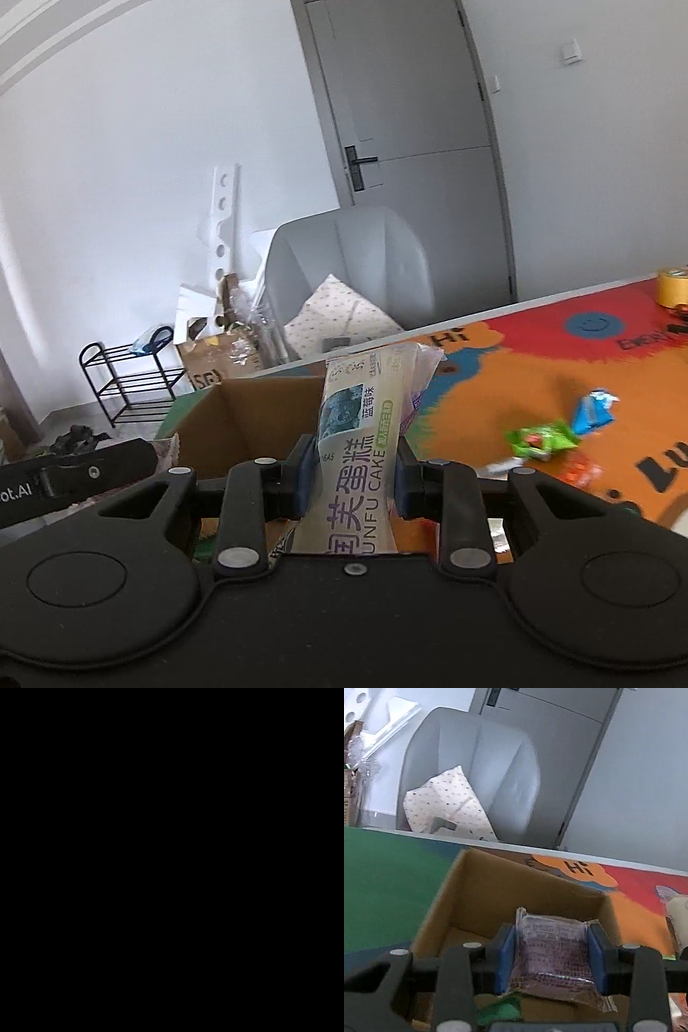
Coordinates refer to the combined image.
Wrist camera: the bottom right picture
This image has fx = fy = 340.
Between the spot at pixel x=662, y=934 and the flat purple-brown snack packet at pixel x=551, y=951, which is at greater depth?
spot at pixel x=662, y=934
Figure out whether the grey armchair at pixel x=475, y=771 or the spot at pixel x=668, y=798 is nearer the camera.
grey armchair at pixel x=475, y=771
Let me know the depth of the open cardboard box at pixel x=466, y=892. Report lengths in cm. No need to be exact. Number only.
33
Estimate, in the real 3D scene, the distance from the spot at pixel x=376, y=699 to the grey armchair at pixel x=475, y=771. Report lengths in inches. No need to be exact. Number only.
37
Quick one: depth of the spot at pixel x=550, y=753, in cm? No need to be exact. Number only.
195
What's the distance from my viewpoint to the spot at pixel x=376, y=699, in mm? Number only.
1524
